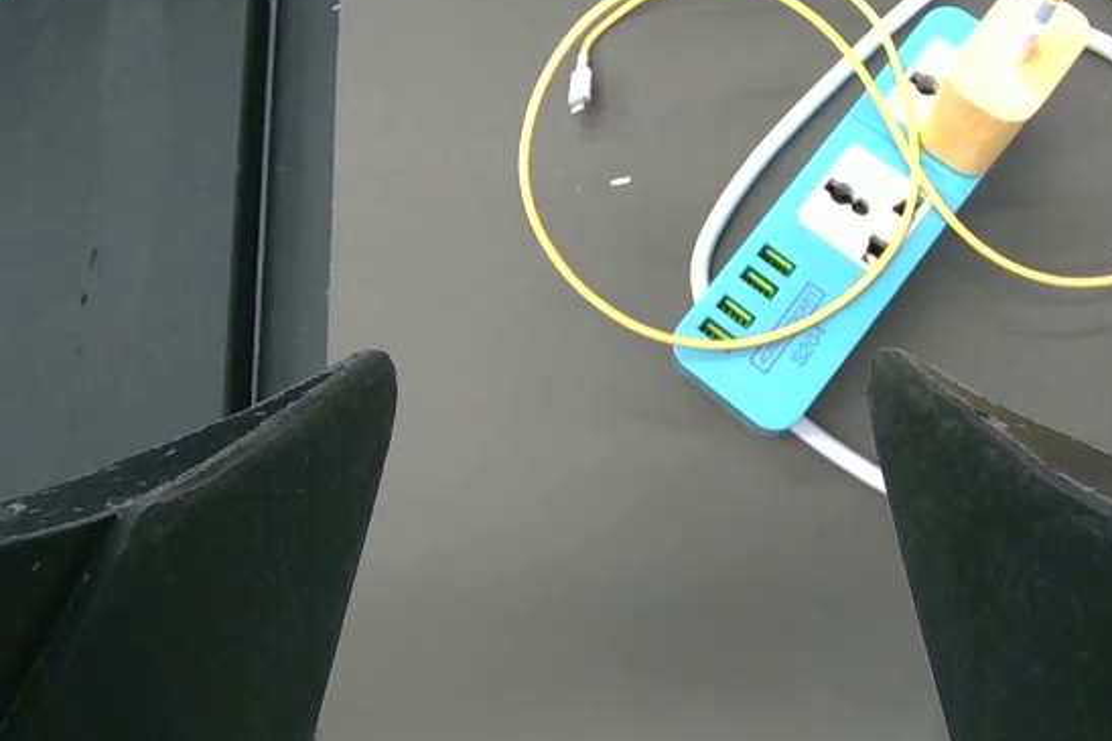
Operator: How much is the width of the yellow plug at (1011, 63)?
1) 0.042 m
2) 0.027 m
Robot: 2) 0.027 m
